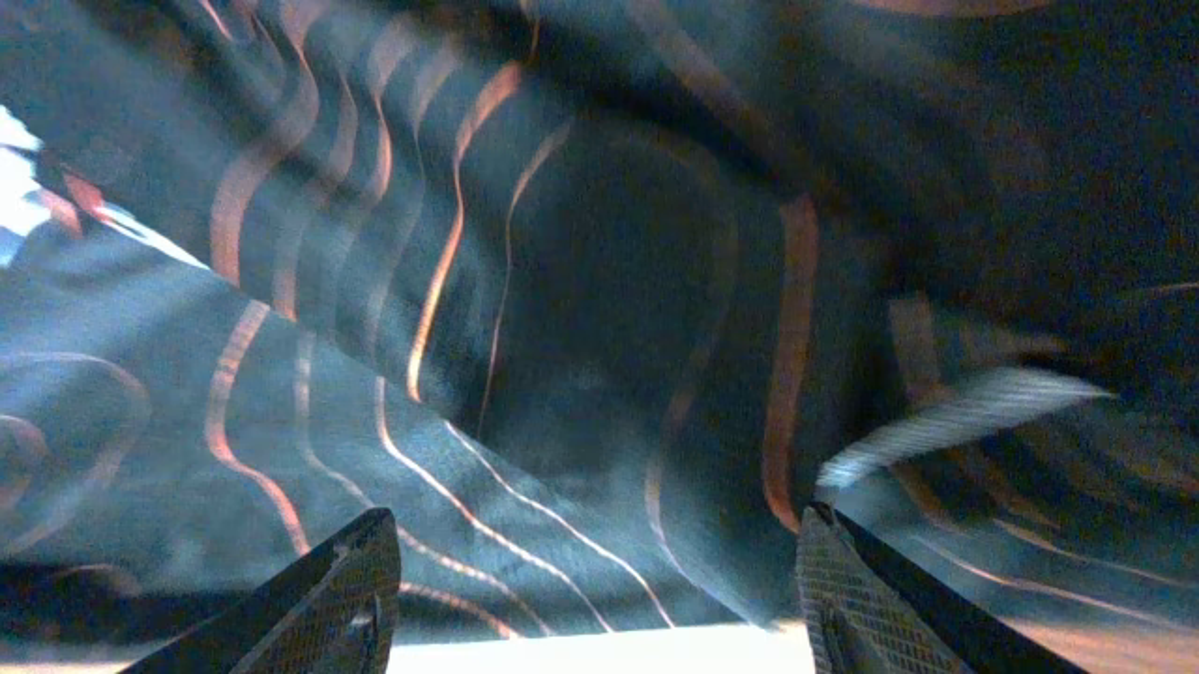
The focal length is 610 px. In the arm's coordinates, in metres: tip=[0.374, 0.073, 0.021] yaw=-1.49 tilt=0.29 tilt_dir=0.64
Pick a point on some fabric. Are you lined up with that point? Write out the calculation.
Fabric: pixel (622, 240)
Where the gripper would land: (613, 492)
Gap right in the image: about 0.001 m
Gap up in the image: about 0.048 m
Image right, in the arm's axes = (cos(yaw), sin(yaw)) = (cos(-1.49), sin(-1.49)) = (0.081, -0.997)
Image up, in the arm's axes = (-sin(yaw), cos(yaw)) = (0.997, 0.081)
Move = gap right * image right + gap up * image up = 0.001 * (0.081, -0.997) + 0.048 * (0.997, 0.081) = (0.048, 0.003) m
Goal = tip + move = (0.374, 0.073) + (0.048, 0.003) = (0.422, 0.076) m
Distance to move = sqrt(0.048^2 + 0.003^2) = 0.048 m
Lined up (within 0.02 m)? 0.048 >= 0.02, so no
